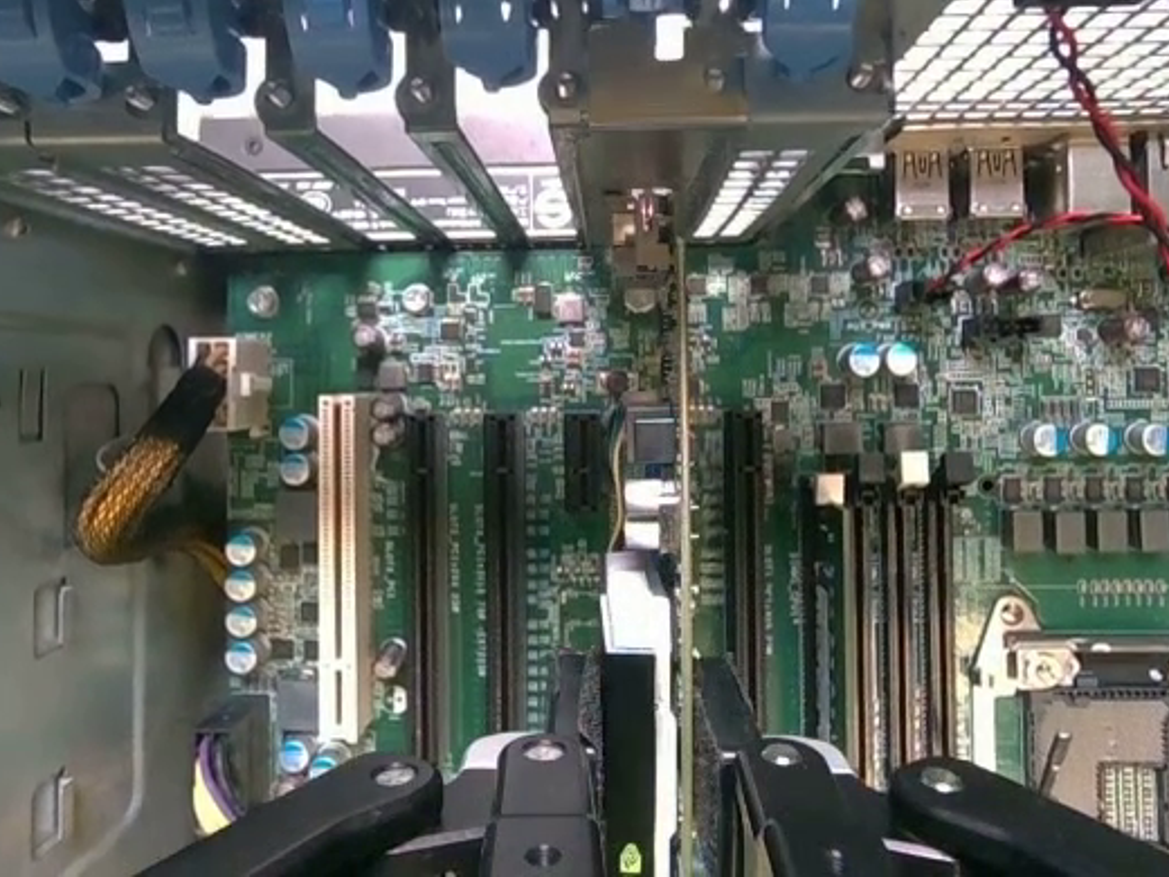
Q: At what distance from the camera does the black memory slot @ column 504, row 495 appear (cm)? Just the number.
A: 22.9
